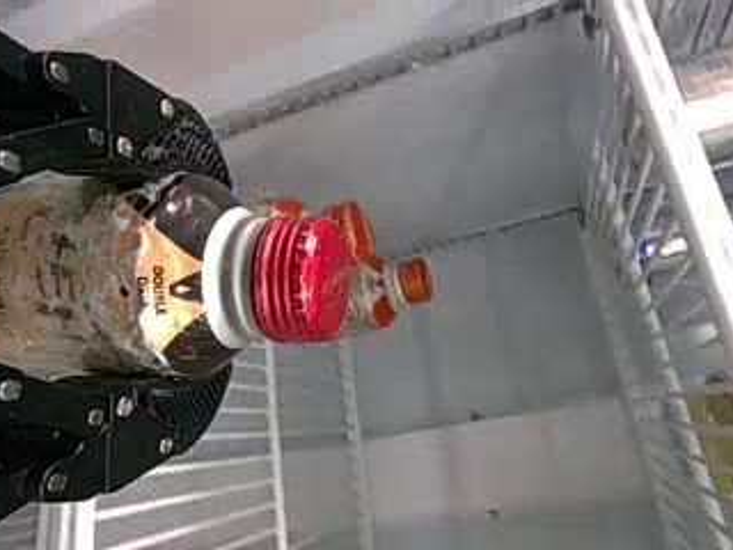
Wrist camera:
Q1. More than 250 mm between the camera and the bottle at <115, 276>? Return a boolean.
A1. false

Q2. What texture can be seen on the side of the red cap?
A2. The side of the red cap has raised ridges.

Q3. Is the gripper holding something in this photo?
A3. Yes, the black gripper is holding a bottle.

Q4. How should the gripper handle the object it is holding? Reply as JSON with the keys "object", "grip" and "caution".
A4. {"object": "bottle", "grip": "hold it firmly around the body without crushing it", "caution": "keep it clear of the wire racks and nearby items when moving it"}

